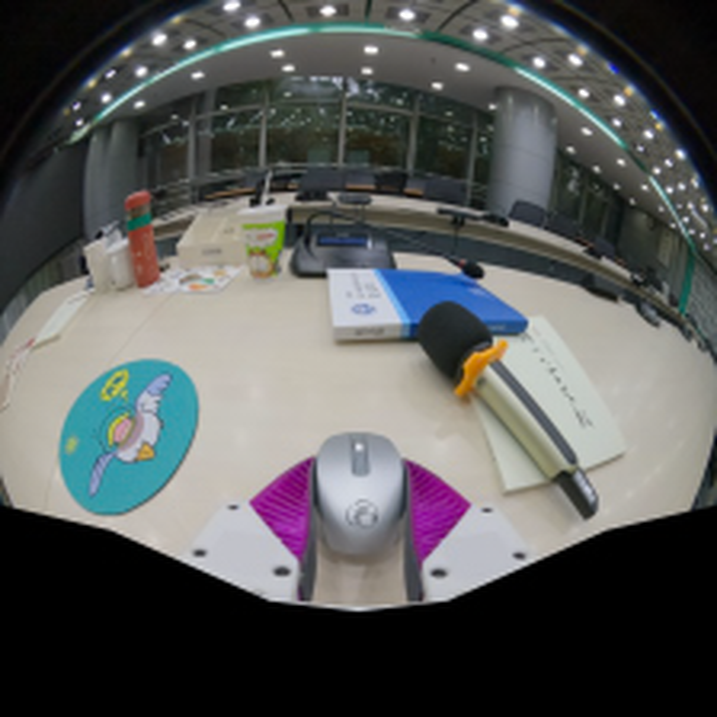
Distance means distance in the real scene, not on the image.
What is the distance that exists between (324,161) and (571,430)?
5324 mm

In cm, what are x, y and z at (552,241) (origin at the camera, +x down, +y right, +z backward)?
(-85.3, 141.9, -155.5)

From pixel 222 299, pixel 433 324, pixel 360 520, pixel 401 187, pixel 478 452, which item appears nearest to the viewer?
pixel 360 520

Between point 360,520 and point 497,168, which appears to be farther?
point 497,168

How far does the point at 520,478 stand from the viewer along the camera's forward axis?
19.4cm

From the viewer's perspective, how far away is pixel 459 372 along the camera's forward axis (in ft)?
0.89

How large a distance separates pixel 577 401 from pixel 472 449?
0.18 m

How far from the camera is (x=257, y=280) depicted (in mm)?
496

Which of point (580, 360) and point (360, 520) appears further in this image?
point (580, 360)

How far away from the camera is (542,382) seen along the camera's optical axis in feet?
0.97

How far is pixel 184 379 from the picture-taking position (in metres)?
0.27

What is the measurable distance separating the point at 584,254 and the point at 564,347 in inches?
81.15

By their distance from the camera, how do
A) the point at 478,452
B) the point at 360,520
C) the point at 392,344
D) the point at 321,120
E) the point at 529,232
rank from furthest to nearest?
the point at 321,120 → the point at 529,232 → the point at 392,344 → the point at 478,452 → the point at 360,520

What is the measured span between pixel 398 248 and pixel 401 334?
3036 mm

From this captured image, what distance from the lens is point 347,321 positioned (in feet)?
1.11

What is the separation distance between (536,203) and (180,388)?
4.20 meters

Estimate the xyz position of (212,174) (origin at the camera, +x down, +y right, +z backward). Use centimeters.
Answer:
(-338.5, -270.1, -378.5)

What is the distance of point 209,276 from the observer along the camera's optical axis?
0.51 meters

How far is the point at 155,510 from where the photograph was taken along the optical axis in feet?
0.50

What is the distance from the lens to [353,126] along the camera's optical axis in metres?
3.72

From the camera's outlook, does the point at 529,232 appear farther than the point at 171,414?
Yes

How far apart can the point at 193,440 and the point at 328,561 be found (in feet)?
0.52

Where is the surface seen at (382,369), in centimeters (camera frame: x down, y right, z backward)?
(1.3, 2.6, -31.3)
